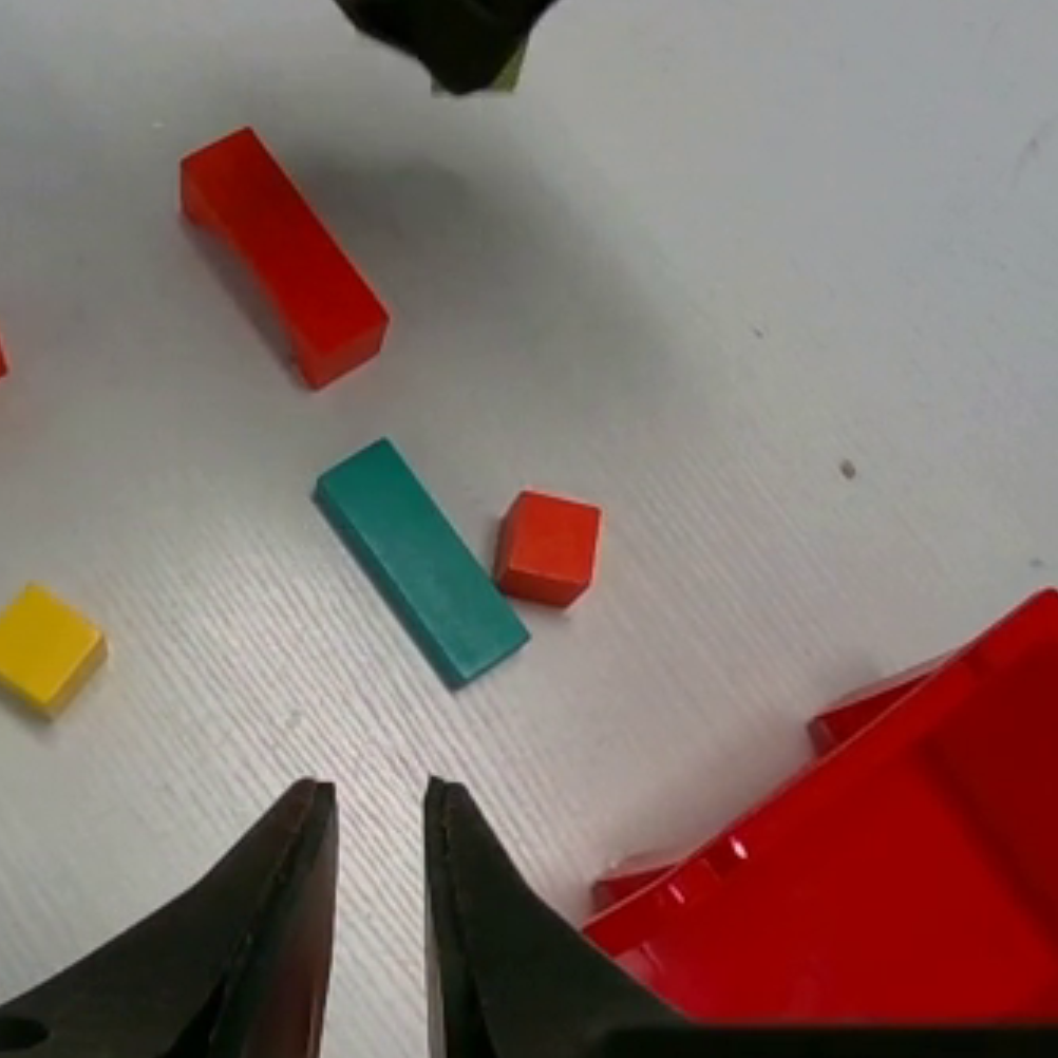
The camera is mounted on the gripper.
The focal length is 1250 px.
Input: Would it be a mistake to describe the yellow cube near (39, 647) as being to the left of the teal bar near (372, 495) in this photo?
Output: No
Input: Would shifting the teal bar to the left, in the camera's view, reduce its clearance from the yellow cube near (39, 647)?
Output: Yes
